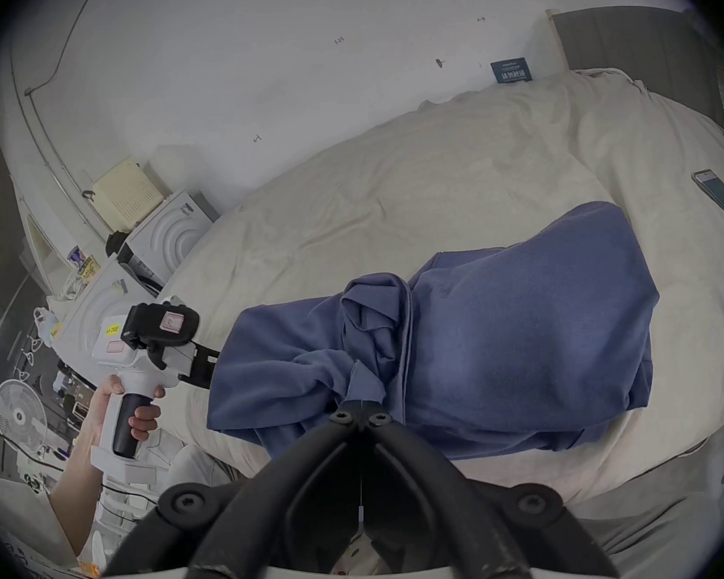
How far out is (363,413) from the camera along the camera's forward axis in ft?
0.297

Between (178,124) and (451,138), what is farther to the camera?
(178,124)

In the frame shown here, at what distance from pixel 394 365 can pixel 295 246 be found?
32.4 cm

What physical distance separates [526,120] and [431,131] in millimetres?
230

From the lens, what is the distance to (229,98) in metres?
0.929

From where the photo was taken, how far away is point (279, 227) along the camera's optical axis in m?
0.516

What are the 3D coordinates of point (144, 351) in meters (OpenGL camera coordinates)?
(-0.223, -0.063, -0.184)

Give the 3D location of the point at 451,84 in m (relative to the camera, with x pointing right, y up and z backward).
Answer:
(0.389, 0.892, -0.790)

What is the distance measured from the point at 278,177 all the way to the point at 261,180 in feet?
0.774

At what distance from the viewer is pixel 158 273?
1.028 meters

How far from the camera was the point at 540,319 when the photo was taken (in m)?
0.100

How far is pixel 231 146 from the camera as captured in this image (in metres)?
1.149

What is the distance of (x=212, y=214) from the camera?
1534mm

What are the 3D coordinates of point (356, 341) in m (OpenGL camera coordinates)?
(-0.004, -0.031, -0.146)

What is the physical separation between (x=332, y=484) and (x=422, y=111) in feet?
3.259

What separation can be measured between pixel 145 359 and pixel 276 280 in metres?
0.219

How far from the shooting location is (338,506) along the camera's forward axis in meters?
0.065

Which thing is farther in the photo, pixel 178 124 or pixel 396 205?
pixel 178 124

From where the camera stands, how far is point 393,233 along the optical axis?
0.983 feet

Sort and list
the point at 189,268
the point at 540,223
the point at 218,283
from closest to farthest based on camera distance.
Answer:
the point at 540,223 < the point at 218,283 < the point at 189,268

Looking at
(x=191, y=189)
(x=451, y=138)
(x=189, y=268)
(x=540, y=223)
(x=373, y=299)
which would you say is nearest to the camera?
(x=373, y=299)

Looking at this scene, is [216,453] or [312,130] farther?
[312,130]

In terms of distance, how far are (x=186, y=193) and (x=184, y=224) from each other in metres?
0.223
